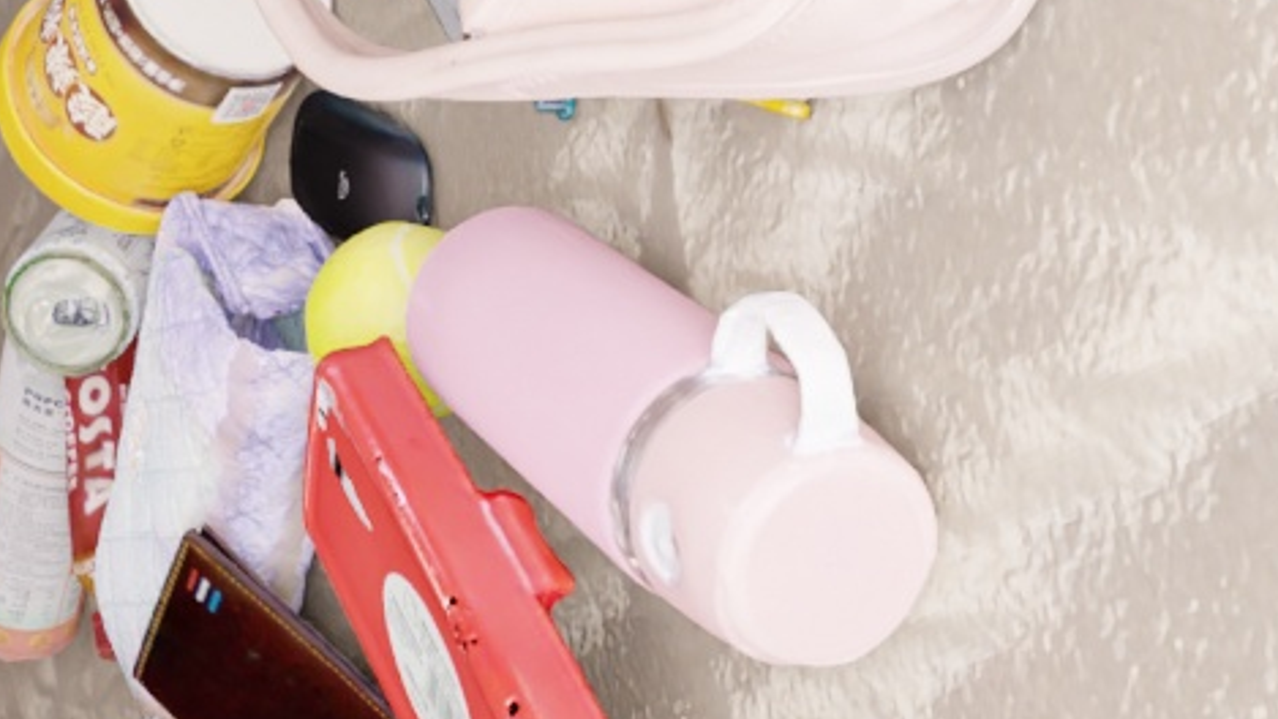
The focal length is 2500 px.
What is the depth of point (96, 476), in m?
1.14
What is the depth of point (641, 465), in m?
0.61
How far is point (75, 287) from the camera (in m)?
1.06
